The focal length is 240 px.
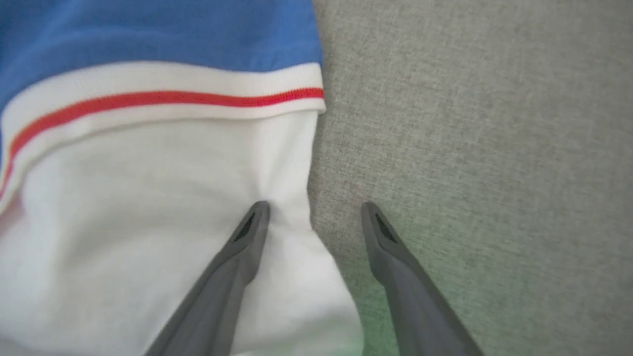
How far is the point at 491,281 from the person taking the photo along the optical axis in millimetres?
96

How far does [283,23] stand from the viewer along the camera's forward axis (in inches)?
4.13

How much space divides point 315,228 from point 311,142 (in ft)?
0.120

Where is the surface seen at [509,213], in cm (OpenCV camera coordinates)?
(8.1, 1.5, 9.9)

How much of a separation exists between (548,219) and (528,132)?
0.038 metres

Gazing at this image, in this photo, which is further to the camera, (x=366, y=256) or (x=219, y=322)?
(x=366, y=256)

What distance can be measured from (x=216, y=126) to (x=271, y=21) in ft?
0.172

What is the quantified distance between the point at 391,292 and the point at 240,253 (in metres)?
0.048

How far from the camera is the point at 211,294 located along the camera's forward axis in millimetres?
65

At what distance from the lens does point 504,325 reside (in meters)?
0.094

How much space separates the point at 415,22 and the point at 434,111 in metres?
0.047

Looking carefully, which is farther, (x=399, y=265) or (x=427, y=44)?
(x=427, y=44)

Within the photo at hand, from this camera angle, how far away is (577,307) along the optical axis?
9.2 cm

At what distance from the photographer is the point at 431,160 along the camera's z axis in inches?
4.11

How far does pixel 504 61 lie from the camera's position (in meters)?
0.110

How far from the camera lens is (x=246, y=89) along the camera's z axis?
0.340ft

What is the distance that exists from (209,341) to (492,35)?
0.538 ft

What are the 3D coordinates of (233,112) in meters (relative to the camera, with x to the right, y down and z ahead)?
(-0.034, -0.028, 0.102)

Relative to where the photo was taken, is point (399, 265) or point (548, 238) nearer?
point (399, 265)

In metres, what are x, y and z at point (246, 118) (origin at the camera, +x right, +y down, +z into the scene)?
(-0.029, -0.025, 0.105)

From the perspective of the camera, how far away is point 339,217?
0.343ft
